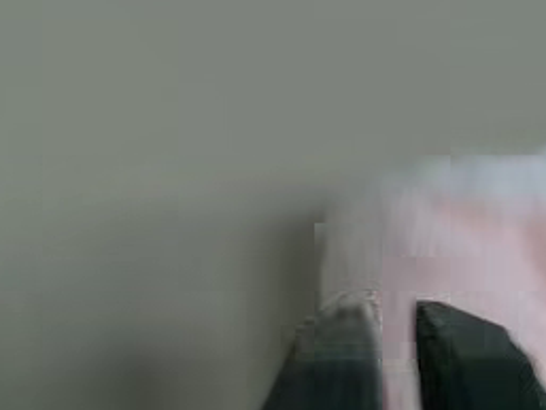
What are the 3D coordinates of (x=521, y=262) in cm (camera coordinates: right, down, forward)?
(4.7, 1.1, 15.8)

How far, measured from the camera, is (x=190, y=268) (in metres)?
0.18

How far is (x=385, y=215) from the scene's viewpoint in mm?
152

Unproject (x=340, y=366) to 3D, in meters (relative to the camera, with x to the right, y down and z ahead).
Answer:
(0.007, 0.015, 0.079)

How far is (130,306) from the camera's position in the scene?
6.64 inches

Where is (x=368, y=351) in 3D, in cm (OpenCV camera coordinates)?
(0.9, 1.4, 8.2)

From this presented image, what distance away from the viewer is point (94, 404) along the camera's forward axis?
0.484ft

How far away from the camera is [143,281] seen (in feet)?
0.57

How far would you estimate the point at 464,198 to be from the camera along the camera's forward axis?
0.16 metres

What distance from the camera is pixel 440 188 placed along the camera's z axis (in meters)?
0.16

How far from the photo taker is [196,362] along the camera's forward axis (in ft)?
0.54

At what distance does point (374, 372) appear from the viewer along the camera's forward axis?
0.257ft
